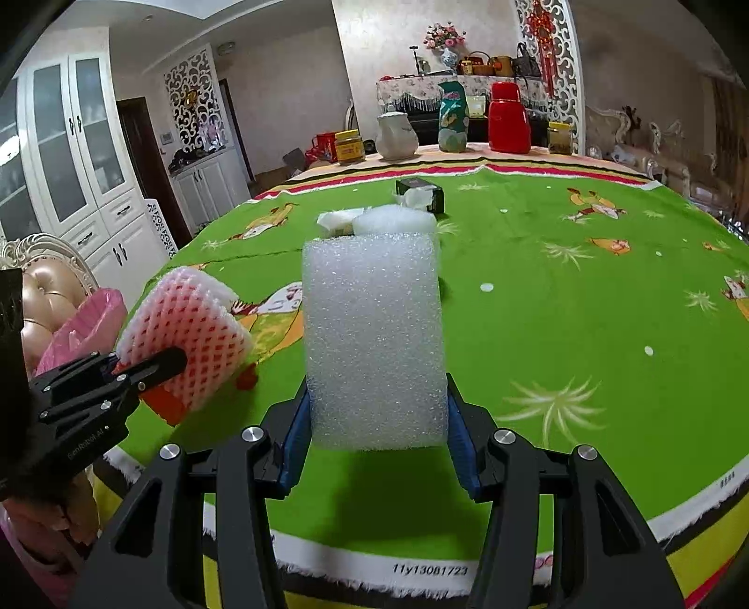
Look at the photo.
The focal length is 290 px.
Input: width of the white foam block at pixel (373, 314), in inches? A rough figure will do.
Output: Approximately 2 in.
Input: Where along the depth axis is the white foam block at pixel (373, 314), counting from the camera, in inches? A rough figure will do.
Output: 4 in, roughly.
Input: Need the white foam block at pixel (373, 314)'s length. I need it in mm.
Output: 80 mm end to end.
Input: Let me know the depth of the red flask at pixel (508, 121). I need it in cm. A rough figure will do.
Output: Somewhere near 65 cm.
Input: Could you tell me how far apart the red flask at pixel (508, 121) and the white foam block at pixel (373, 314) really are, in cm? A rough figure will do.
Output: Looks like 87 cm.
